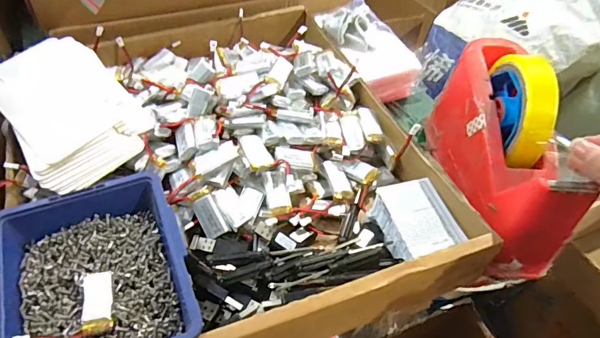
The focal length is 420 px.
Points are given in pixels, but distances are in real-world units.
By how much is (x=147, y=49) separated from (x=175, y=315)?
12.63 inches

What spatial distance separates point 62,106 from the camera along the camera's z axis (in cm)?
37.0

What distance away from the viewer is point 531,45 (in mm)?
1035

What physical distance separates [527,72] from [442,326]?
642 mm

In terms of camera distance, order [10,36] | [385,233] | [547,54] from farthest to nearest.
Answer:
1. [547,54]
2. [10,36]
3. [385,233]

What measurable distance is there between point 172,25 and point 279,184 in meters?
0.253

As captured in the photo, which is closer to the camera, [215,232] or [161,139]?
[215,232]

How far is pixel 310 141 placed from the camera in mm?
392

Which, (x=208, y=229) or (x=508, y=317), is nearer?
(x=208, y=229)

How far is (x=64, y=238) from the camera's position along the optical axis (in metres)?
0.311

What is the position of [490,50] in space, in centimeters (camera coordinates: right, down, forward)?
(17.5, -10.8, 40.4)

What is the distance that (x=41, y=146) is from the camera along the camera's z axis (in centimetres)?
33.6

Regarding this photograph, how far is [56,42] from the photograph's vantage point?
0.431 metres

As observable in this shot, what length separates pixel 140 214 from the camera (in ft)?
1.087

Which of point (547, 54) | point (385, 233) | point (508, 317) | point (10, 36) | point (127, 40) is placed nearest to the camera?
point (385, 233)

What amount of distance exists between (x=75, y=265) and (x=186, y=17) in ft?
1.043

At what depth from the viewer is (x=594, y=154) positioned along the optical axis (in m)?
0.278

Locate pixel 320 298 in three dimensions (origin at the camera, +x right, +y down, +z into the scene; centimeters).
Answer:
(1.3, 8.7, 28.0)

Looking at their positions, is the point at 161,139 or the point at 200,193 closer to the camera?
the point at 200,193

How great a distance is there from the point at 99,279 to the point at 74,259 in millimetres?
32

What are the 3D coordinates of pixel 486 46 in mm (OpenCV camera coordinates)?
(173, -113, 407)

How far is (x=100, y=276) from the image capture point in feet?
0.960

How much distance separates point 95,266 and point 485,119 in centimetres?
33.3
